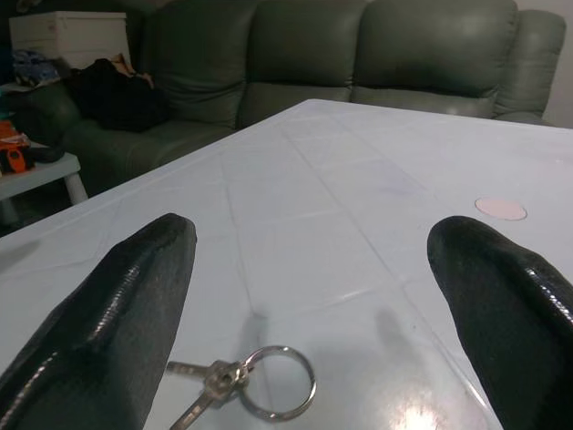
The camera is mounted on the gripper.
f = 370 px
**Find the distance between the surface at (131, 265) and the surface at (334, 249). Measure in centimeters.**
That's roughly 24 centimeters.

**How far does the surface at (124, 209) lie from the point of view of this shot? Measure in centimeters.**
Roughly 35 centimeters.

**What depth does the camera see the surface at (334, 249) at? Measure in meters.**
Maybe 0.30 meters.

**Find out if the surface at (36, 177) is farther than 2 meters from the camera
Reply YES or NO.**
NO

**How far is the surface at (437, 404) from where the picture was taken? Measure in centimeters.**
Close to 18 centimeters.

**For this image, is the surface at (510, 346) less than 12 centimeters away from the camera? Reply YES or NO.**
YES

